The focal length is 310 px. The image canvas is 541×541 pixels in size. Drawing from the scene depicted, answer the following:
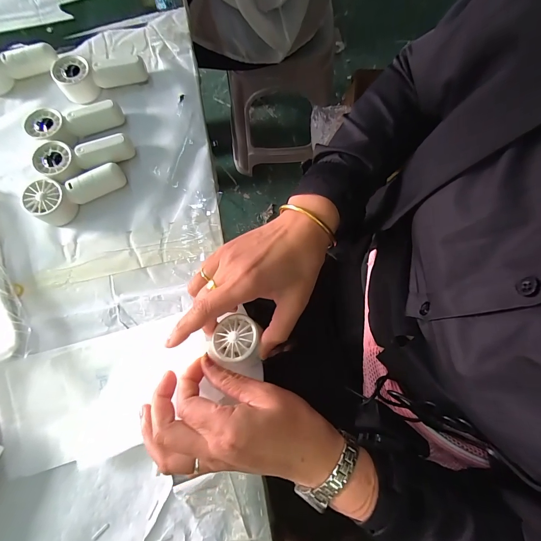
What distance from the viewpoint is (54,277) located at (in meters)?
0.363

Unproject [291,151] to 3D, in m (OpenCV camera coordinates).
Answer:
(0.071, -0.404, 1.049)

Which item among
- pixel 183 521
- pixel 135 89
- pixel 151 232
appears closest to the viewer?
pixel 183 521

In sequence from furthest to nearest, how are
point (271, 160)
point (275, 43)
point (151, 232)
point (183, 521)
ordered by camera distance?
1. point (271, 160)
2. point (275, 43)
3. point (151, 232)
4. point (183, 521)

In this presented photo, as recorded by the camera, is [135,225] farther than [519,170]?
Yes

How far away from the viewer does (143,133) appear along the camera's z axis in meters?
0.401

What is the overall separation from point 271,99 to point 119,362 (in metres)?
1.200

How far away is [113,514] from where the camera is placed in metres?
0.310

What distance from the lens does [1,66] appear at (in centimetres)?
40.2

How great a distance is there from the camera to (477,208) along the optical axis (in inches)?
7.66

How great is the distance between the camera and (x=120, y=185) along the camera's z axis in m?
0.377

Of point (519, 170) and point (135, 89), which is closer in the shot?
point (519, 170)

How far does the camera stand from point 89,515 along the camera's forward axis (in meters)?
0.309

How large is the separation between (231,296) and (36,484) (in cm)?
29.2

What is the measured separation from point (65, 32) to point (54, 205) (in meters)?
0.298

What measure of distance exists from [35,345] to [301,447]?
0.310 m

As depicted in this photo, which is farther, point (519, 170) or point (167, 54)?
point (167, 54)

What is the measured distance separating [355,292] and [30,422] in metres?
0.386

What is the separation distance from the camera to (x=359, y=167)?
11.54 inches

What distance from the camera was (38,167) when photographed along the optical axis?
362mm

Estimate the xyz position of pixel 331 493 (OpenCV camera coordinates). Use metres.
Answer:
(0.047, 0.170, 0.235)

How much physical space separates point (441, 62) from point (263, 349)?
29.5 centimetres

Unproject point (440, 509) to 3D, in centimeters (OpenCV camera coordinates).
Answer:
(13.3, 18.8, 24.2)
